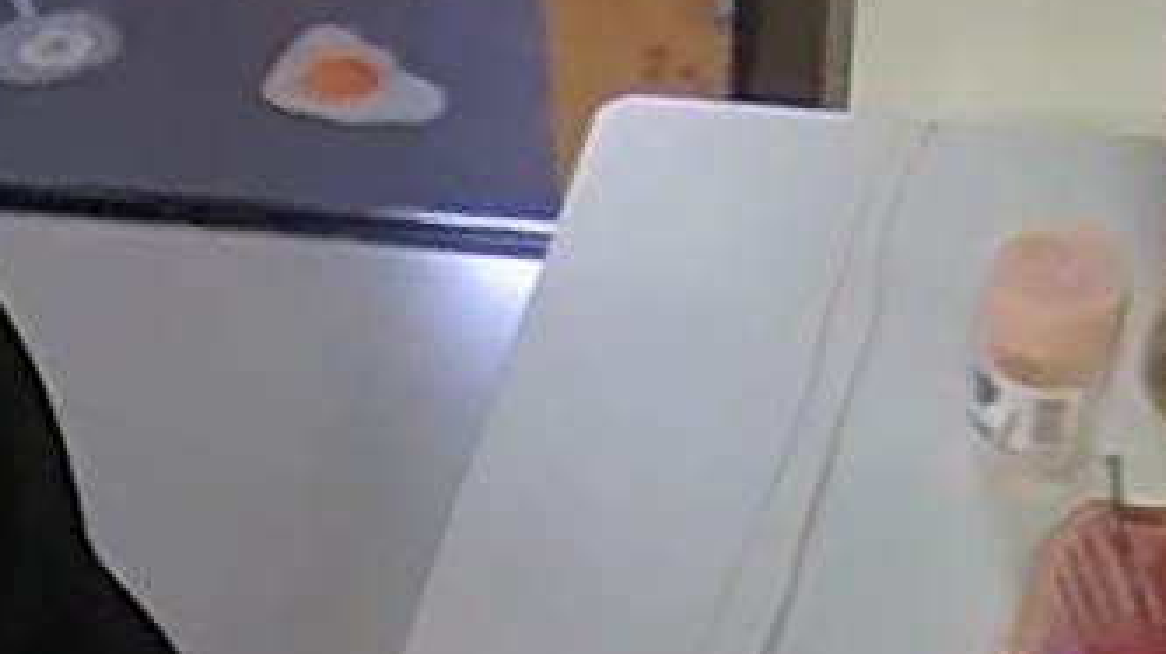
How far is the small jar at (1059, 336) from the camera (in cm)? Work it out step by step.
Edges: (1072, 226), (1014, 464)
Physical span ~ 8.6 cm
Span in the image = sqrt((1072 - 1014)**2 + (464 - 226)**2) = 245 px
Focal length ~ 2090 px
Depth = focal length * physical span / span in the image = 2090 * 8.6 / 245 = 73.4 cm
